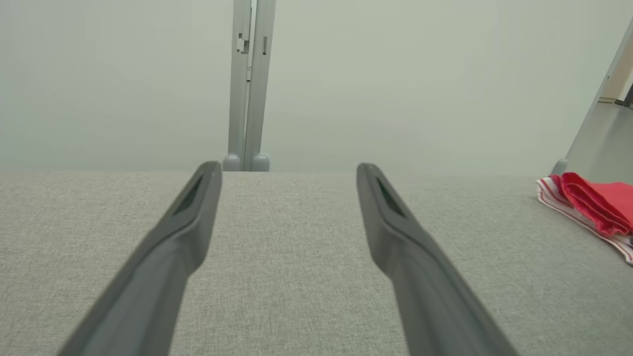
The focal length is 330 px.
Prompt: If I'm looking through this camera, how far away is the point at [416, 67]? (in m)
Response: about 0.756 m

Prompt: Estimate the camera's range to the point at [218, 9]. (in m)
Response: about 0.574 m

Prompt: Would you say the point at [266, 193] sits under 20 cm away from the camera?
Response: no

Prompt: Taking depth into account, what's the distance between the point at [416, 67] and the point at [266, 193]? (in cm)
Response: about 54.4 cm

